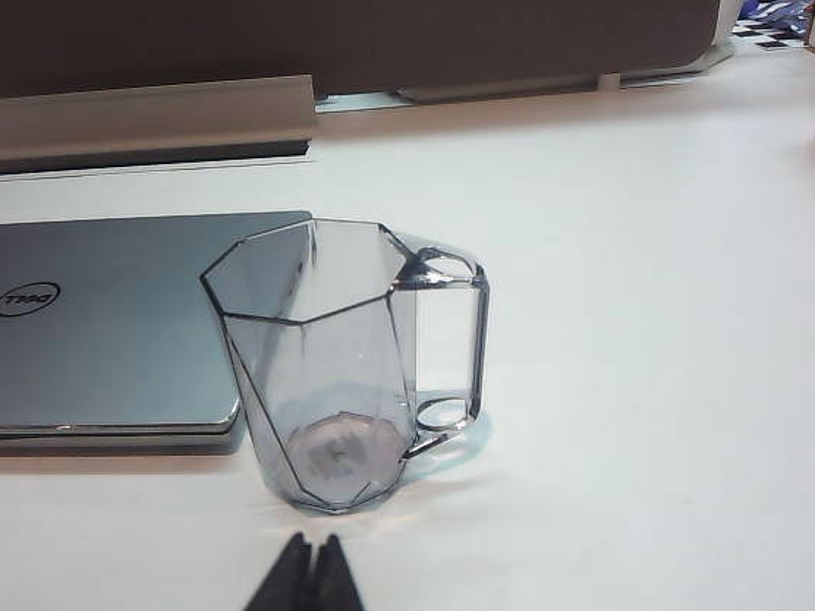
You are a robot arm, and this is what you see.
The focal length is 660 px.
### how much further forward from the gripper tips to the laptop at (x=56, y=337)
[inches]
About 10 in, forward only.

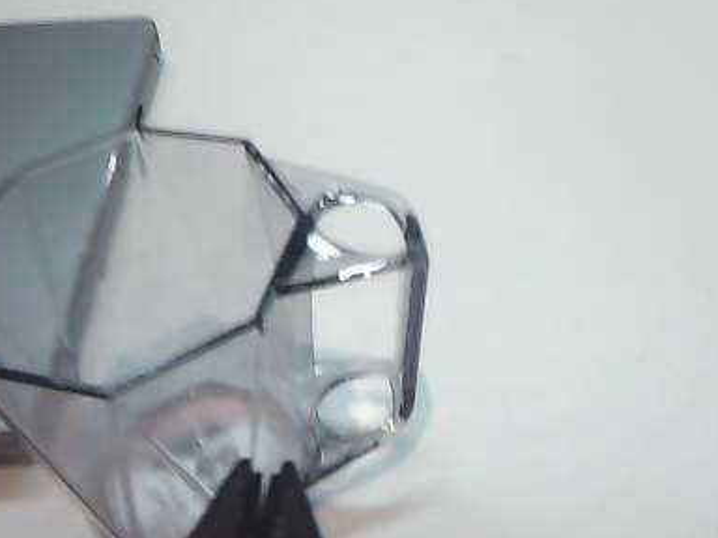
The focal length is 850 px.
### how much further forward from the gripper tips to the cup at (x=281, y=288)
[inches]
About 3 in, forward only.

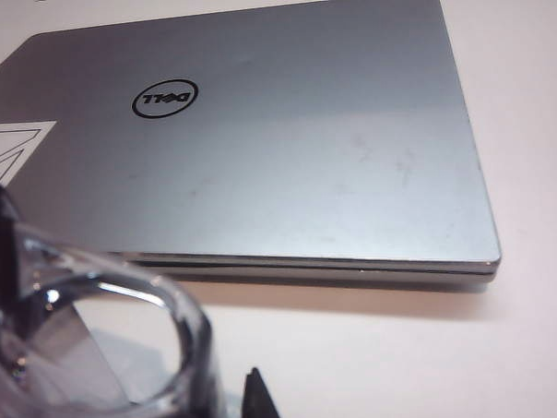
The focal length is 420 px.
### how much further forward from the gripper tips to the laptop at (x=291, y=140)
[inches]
About 5 in, forward only.

